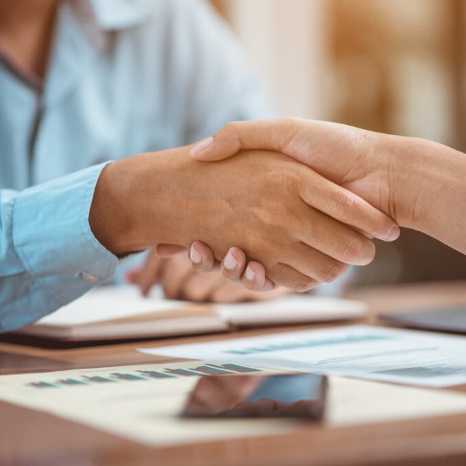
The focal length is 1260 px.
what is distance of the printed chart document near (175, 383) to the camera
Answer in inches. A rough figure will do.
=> 29 in
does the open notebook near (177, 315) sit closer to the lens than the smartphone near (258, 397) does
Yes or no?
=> no
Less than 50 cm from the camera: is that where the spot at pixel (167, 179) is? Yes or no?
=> no
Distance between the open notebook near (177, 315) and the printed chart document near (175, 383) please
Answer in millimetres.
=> 253 mm
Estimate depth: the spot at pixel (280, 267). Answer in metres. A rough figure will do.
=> 0.98 m
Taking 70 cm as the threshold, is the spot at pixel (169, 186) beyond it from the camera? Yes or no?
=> yes
